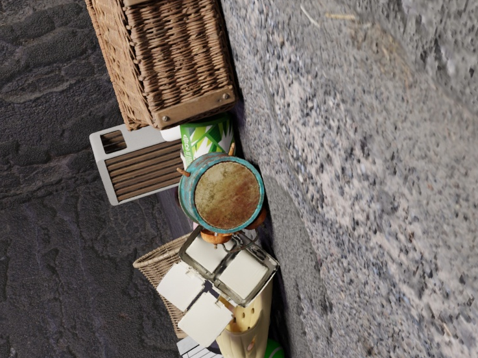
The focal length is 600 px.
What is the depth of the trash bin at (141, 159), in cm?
125.8
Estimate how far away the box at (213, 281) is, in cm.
95.8
